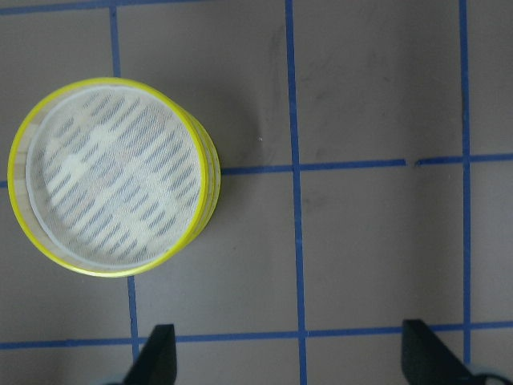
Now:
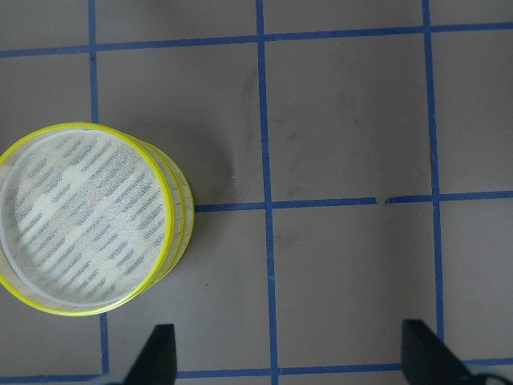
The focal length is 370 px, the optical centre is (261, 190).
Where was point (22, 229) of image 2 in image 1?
[51, 191]
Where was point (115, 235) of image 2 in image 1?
[146, 196]
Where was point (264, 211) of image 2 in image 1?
[291, 173]
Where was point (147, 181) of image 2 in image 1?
[178, 140]
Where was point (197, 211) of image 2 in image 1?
[223, 174]
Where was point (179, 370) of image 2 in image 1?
[208, 331]
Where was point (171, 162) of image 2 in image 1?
[198, 123]
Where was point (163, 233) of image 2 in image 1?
[196, 193]
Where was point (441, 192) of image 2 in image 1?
[472, 153]
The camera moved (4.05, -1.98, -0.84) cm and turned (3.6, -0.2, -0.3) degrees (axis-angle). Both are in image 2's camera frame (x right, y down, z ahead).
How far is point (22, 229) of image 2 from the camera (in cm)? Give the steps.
In image 1: (51, 191)
Lens distortion: small
Corrected for the turn = (51, 191) rotated by (-3.6, 0.2, 0.3) degrees = (52, 213)
Shift in x = 52 - 22 = 30 px
Pixels from centre = 52 - 261 = -209 px
Depth = (focal length * move right - pixels from centre * move ahead) / shift = (370 * 4.05 - (-209) * (-0.84)) / 30 = (1498.5 - 175.56) / 30 = 1322.94 / 30 = 44.1 cm
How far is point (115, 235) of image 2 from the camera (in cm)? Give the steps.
In image 1: (146, 196)
Lens distortion: small
Corrected for the turn = (146, 196) rotated by (-3.6, 0.2, 0.3) degrees = (147, 219)
Shift in x = 147 - 115 = 32 px
Pixels from centre = 147 - 261 = -114 px
Depth = (focal length * move right - pixels from centre * move ahead) / shift = (370 * 4.05 - (-114) * (-0.84)) / 32 = (1498.5 - 95.76) / 32 = 1402.74 / 32 = 43.8 cm
